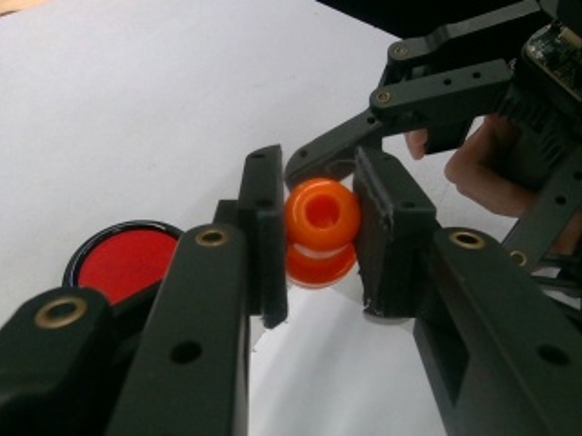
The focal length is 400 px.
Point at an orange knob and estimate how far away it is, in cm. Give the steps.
Pixel: (321, 204)
Edge pixels: (321, 178), (321, 286)
Size in pixels = 286 - 178 = 108 px
Actual size ≈ 3.0 cm
Distance from the camera = focal length × actual size / size in pixels = 400 × 3.0 / 108 = 11.1 cm
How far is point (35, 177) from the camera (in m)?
0.24
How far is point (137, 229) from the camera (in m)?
0.21
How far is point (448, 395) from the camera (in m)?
0.07
